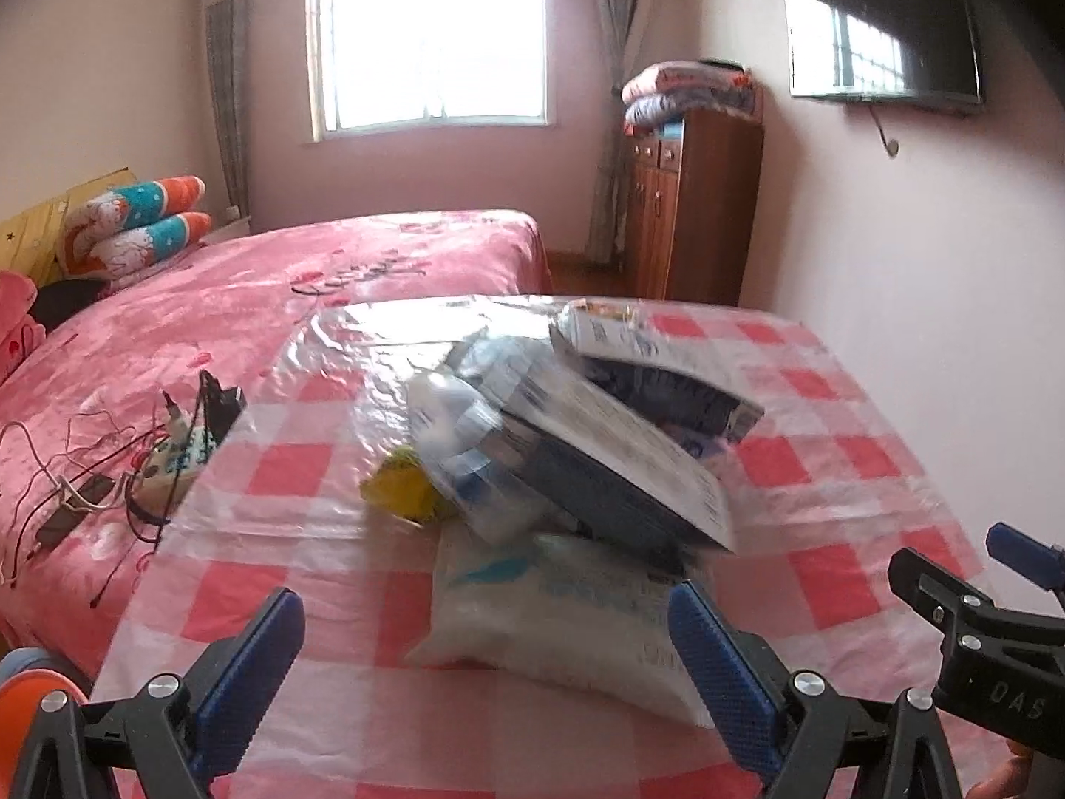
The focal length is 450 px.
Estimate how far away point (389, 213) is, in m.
2.393
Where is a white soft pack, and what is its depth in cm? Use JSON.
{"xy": [566, 630], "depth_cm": 16.5}
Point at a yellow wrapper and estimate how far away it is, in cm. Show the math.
Location: (401, 491)
Opposite edges: (379, 466), (433, 520)
Apparent span = √((433 - 379)² + (520 - 466)²) = 76 px
Actual span ≈ 4.1 cm
Distance = focal length · actual span / apparent span = 450 · 4.1 / 76 = 24.3 cm
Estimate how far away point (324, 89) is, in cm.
194.7
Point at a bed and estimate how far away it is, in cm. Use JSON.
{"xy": [270, 276], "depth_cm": 100.2}
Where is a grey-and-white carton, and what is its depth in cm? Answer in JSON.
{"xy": [611, 468], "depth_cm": 18.2}
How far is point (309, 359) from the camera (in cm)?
41.9
